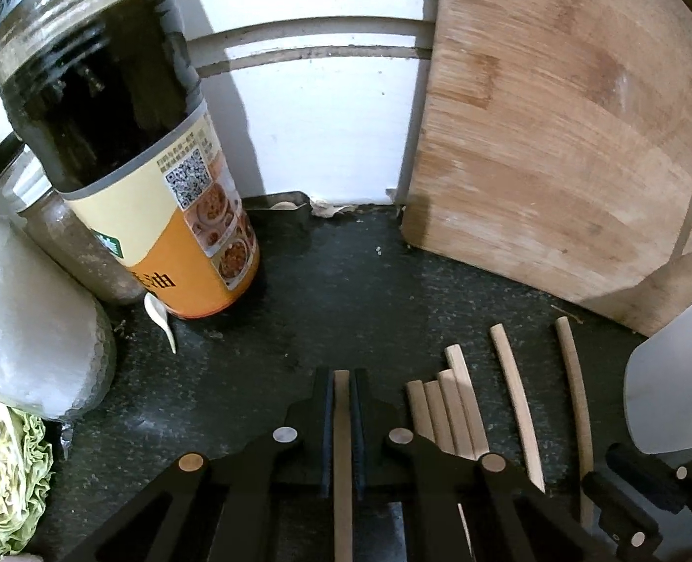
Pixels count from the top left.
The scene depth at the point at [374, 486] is 2.4 inches.
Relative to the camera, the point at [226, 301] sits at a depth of 4.9 inches.
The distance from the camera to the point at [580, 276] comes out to 5.0 inches.
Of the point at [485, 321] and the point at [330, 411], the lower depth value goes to the point at [330, 411].
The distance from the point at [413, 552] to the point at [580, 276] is 6.0 inches.
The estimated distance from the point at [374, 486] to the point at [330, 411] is 1.3 inches.
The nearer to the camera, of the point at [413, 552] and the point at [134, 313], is the point at [413, 552].
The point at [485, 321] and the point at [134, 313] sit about 7.6 inches from each other.
